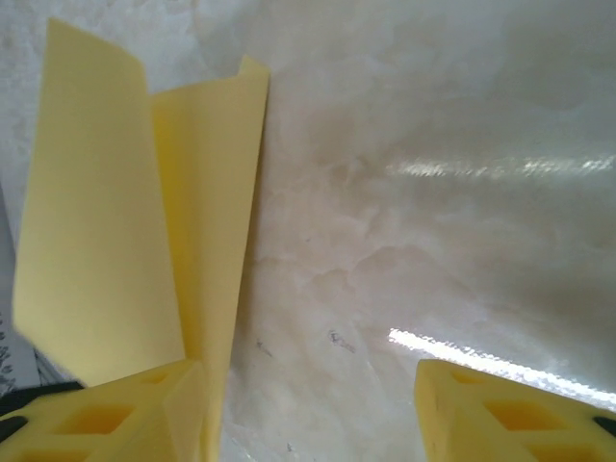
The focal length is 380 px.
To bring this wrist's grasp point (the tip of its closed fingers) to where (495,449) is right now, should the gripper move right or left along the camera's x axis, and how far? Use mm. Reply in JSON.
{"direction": "right", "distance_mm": 27}

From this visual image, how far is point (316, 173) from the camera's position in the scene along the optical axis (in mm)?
149

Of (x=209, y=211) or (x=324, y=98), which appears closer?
(x=324, y=98)

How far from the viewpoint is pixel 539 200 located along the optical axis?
100mm

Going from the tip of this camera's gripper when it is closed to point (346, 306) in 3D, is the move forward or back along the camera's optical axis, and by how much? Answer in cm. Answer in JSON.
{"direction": "forward", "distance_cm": 5.8}

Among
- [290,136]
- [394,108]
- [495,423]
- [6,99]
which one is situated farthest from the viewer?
[6,99]

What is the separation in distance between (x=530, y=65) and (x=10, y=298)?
74.8cm

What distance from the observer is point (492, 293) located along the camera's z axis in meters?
0.11

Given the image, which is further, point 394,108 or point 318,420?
point 318,420

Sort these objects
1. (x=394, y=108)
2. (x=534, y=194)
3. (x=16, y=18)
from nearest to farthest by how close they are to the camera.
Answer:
(x=534, y=194), (x=394, y=108), (x=16, y=18)

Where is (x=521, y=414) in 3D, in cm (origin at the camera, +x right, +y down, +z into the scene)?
(4.0, 3.4, 7.1)

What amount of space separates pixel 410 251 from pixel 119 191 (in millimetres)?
110

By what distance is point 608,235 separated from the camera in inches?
3.58

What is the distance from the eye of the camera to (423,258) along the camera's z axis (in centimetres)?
12.5

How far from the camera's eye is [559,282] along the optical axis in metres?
0.10

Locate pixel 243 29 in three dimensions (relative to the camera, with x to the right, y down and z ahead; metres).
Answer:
(-0.028, -0.089, 0.162)

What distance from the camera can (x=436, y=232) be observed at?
0.394ft

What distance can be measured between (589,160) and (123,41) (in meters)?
0.25

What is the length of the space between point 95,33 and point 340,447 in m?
0.30

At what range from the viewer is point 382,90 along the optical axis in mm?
124

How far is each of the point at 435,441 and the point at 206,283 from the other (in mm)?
113

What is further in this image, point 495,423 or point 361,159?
point 361,159

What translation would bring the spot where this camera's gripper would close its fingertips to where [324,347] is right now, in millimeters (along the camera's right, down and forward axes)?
(6, 13, 70)

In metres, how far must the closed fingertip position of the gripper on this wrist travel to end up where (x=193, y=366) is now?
0.03

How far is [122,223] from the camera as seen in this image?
0.15m

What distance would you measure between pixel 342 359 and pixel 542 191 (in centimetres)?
9.8

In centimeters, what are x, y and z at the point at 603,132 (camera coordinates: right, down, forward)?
(7.0, -2.4, 8.8)
